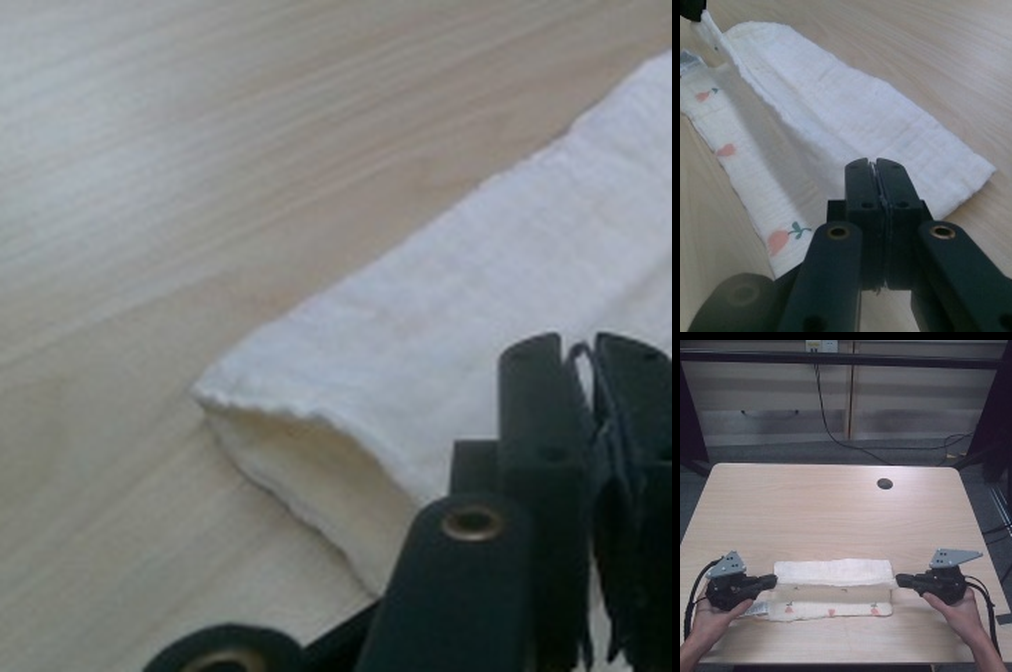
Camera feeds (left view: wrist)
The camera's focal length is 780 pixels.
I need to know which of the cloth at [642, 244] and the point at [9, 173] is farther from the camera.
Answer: The point at [9, 173]
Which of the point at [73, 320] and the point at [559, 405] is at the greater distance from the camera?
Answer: The point at [73, 320]
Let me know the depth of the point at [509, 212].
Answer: ~22.0 cm
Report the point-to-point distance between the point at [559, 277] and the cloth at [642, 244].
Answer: ~2.8 cm
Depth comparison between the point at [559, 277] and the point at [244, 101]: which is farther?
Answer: The point at [244, 101]
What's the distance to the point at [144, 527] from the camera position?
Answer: ~17.0 cm
